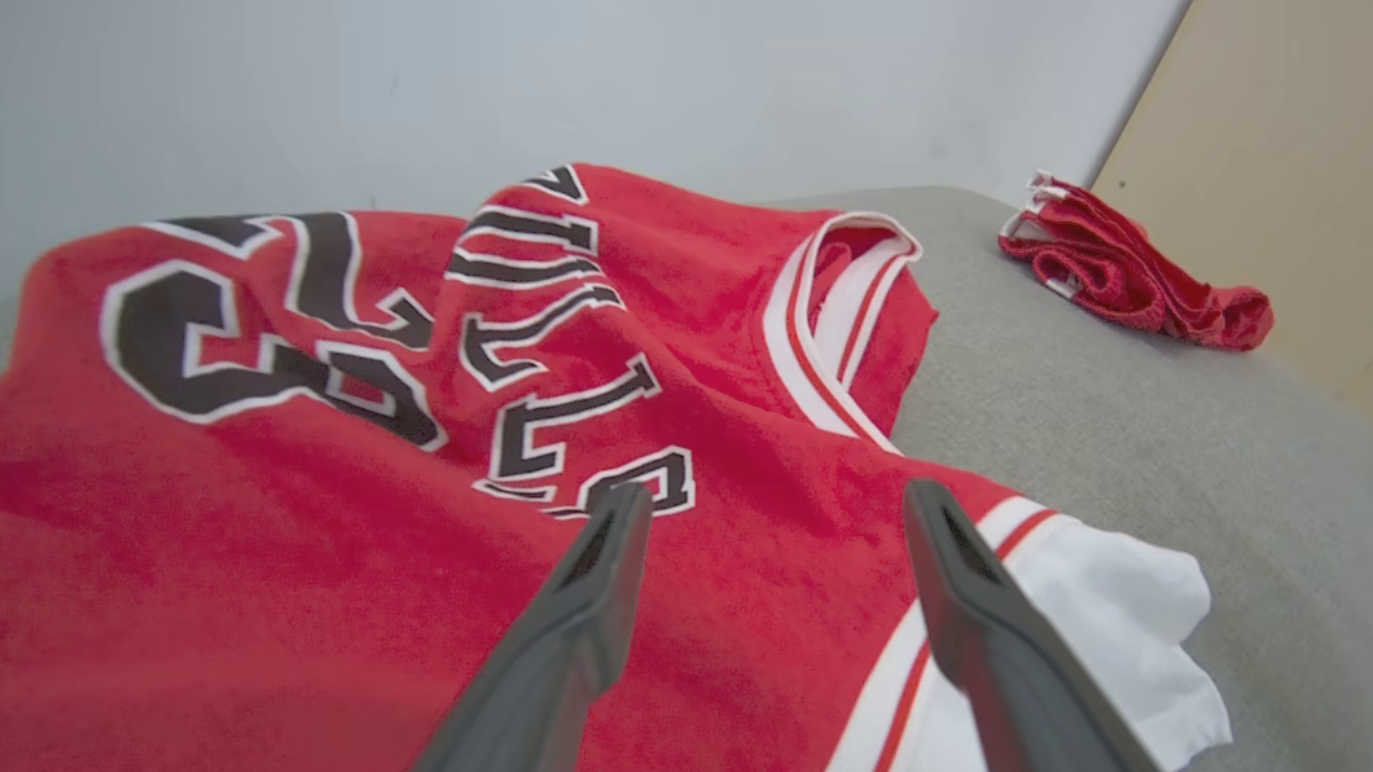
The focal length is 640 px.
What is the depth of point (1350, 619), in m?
0.258
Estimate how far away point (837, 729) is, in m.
0.149
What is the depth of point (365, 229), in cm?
18.9
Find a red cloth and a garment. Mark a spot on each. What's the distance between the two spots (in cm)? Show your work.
Red cloth: at (1088, 249), depth ≈ 41.4 cm
Garment: at (323, 404), depth ≈ 15.3 cm
Difference in the image plane ≈ 33.6 cm
Depth difference = 41.4 − 15.3 = 26.1 cm
Distance = √(difference in the image plane² + depth difference²) = √(33.6² + 26.1²) = 42.5 cm
